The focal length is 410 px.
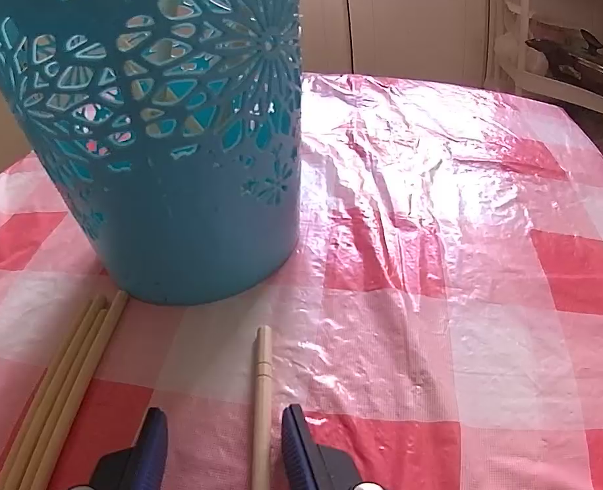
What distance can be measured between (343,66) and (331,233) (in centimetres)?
99.7

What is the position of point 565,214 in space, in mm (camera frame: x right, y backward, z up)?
(160, -208, 26)

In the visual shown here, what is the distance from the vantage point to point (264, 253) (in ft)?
0.549

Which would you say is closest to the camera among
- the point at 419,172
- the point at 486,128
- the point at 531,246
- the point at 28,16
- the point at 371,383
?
the point at 28,16

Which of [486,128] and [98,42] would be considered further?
[486,128]

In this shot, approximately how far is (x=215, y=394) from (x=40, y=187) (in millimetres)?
232

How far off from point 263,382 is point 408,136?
21.0cm

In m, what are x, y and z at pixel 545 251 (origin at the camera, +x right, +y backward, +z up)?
(0.129, -0.185, 0.003)

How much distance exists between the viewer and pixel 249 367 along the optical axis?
0.142 metres

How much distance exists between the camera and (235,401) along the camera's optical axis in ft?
0.430

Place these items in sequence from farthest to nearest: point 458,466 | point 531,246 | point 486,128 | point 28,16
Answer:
1. point 486,128
2. point 531,246
3. point 458,466
4. point 28,16

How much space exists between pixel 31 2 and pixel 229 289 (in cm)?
13.1

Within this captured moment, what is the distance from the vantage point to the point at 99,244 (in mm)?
150

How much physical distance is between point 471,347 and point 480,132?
0.201 m

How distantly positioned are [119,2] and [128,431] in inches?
5.30

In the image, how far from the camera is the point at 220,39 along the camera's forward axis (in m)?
0.101

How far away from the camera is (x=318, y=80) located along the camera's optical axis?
366 millimetres

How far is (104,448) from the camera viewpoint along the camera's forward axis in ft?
0.377

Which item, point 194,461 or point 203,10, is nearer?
point 203,10

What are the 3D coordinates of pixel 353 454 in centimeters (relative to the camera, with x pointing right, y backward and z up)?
(1.9, -11.5, -6.4)

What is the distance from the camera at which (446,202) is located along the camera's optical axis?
0.707ft

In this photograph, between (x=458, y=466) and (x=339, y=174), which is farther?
(x=339, y=174)

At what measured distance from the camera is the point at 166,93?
10.3cm
